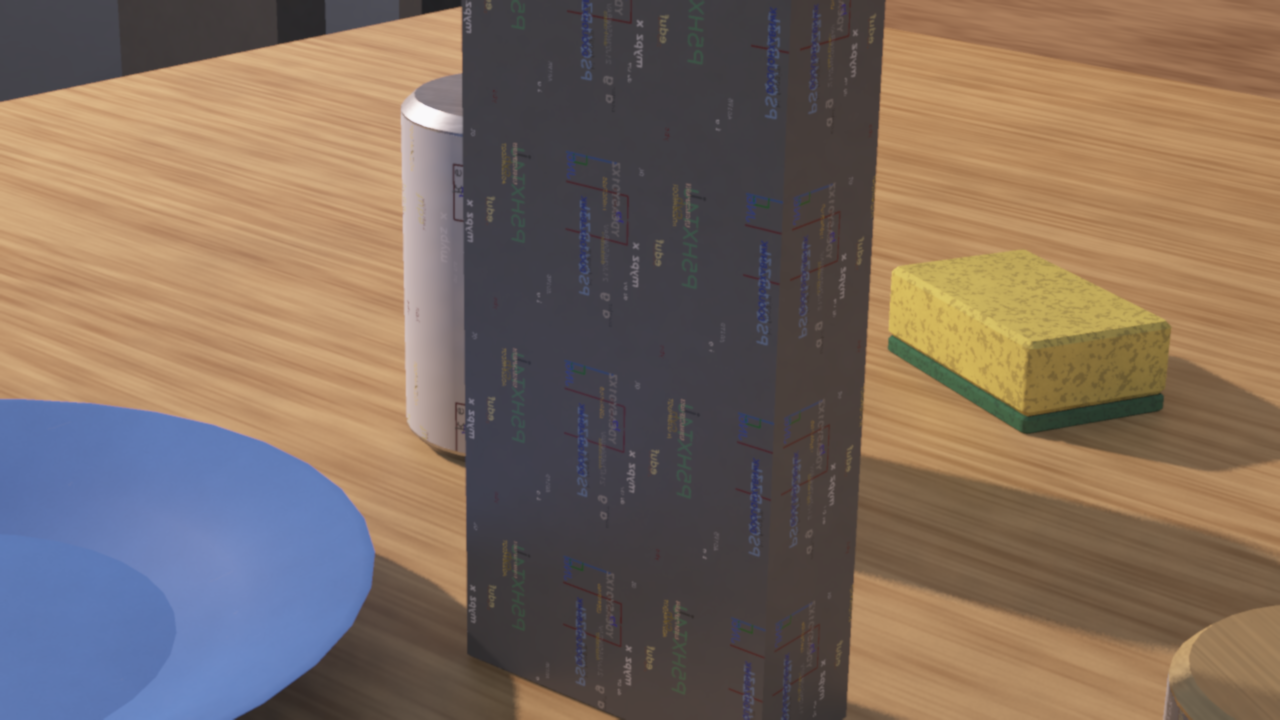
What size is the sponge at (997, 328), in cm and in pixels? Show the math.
Physical size ≈ 10.3 cm
Endpoints: (892, 276), (1160, 409)
Apparent size = √((1160 - 892)² + (409 - 276)²) = 299 px
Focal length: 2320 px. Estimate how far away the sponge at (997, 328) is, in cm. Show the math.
Depth = focal length × physical size / apparent size = 2320 × 10.3 / 299 = 79.9 cm
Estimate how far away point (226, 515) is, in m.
0.645
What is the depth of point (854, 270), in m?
0.526
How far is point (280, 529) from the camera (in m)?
0.630
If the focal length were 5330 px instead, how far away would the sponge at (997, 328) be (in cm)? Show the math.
Depth = focal length × physical size / apparent size = 5330 × 10.3 / 299 = 183.6 cm
